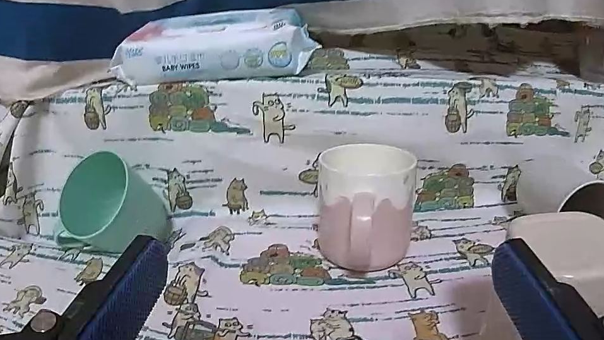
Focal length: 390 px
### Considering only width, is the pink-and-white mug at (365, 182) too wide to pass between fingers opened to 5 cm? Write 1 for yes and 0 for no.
1

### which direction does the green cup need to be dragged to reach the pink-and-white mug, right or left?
right

